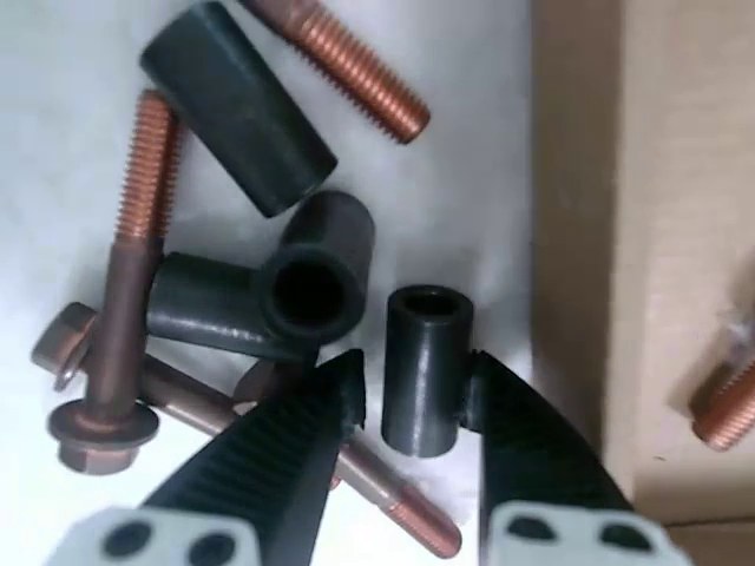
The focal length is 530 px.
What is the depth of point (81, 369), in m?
0.106
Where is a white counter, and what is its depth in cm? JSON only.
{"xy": [71, 47], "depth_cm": 9.5}
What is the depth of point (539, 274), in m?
0.110
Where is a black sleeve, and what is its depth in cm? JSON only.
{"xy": [428, 353], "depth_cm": 10.6}
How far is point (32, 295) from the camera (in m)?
0.114
